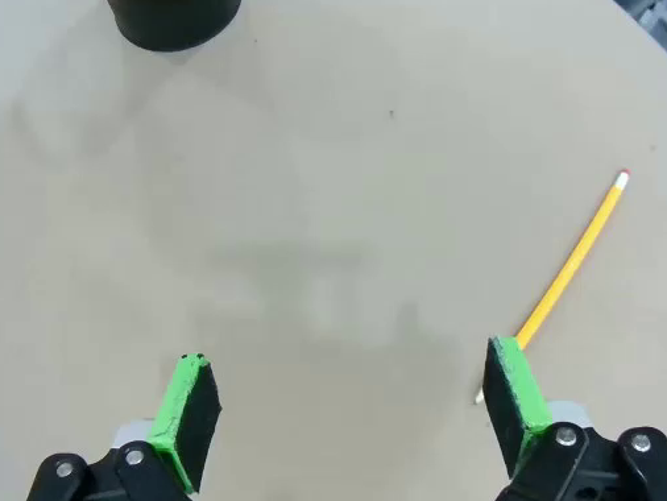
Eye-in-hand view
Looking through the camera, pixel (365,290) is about 10.0 inches away.
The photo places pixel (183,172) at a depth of 9.7 inches.
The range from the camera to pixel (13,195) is 9.1 inches.
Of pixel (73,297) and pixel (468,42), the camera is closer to pixel (73,297).
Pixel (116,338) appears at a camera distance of 9.3 inches.
